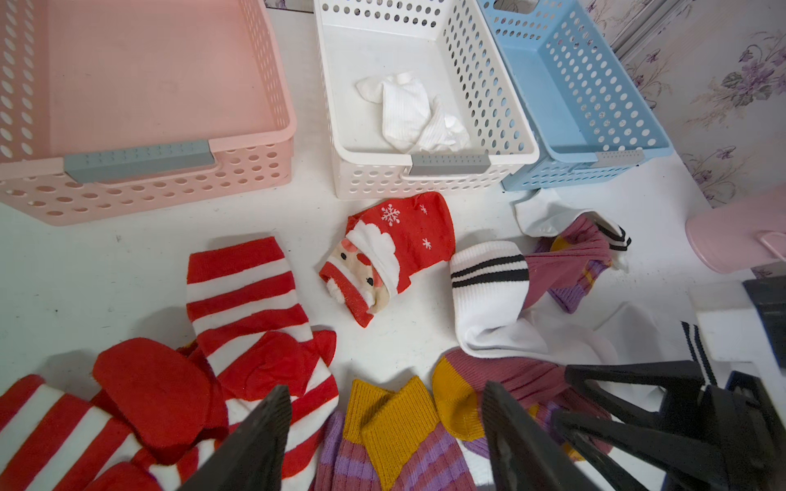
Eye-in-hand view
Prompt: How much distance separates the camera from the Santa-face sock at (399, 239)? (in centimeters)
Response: 28.7 cm

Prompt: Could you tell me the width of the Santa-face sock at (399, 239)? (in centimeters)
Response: 7.8 cm

